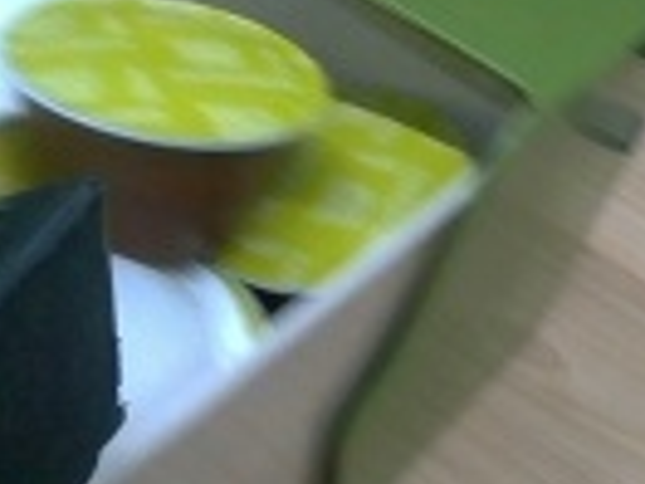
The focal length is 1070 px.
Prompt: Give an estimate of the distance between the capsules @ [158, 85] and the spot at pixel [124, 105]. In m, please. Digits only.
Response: 0.009

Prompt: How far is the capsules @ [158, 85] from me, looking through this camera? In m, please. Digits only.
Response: 0.169

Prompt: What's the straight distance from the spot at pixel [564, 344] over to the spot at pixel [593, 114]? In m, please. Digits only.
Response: 0.140

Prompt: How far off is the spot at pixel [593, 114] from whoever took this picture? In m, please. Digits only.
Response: 0.211

